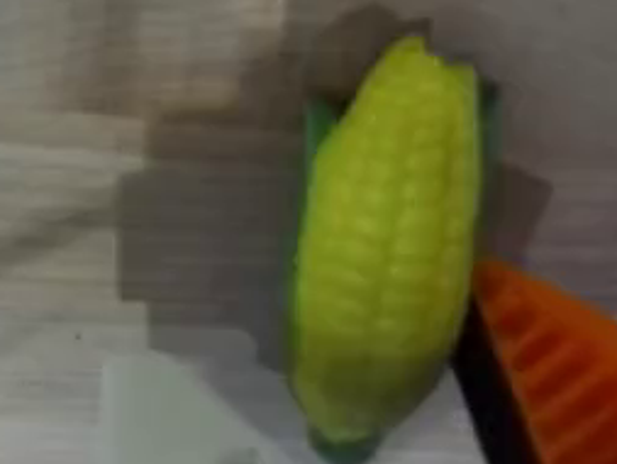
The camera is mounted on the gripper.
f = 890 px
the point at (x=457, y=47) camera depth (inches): 6.9
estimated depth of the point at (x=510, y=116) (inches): 7.3
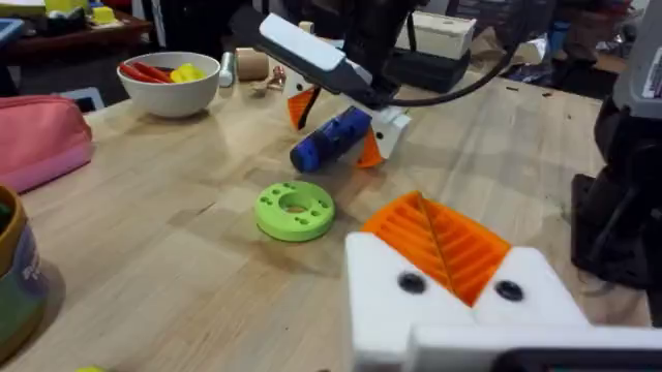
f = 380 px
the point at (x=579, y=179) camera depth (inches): 20.6
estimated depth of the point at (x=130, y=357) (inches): 11.4
